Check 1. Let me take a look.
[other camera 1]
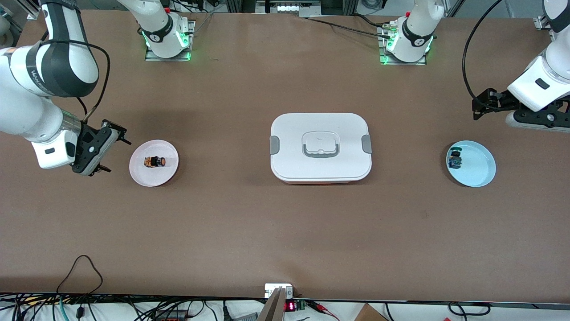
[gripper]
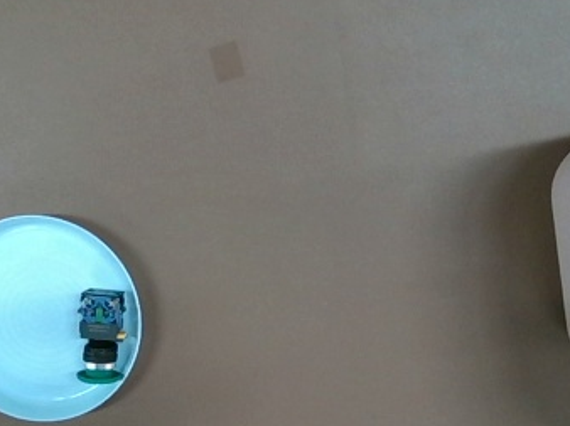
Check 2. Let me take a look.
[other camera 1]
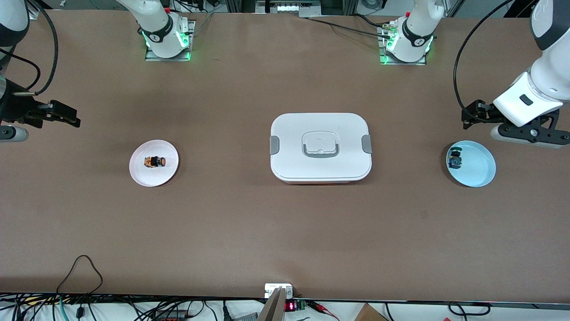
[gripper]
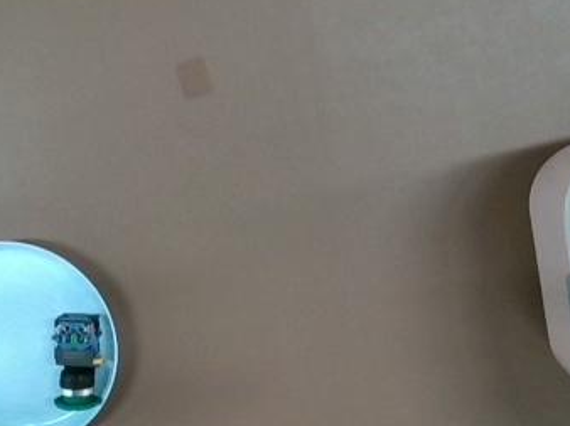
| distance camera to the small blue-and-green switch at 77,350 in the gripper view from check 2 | 520 millimetres |
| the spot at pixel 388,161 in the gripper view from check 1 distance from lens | 558 millimetres |
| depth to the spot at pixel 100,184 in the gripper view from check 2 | 538 millimetres |
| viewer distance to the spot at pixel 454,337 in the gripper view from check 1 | 568 millimetres |
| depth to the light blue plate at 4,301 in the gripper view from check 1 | 556 millimetres |
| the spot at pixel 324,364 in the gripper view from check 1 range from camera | 567 millimetres |
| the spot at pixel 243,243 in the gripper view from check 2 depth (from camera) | 546 millimetres |
